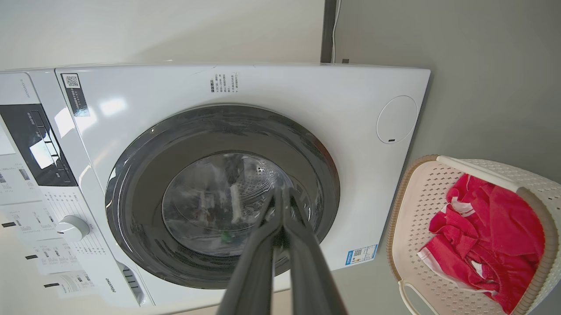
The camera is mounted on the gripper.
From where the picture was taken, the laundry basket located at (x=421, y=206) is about 17 inches away.
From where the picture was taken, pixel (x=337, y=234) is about 25 inches away.
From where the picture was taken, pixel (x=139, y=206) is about 17 inches away.
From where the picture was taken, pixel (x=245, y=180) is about 20 inches away.
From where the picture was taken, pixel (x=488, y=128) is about 15 inches away.
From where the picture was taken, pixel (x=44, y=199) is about 16 inches away.
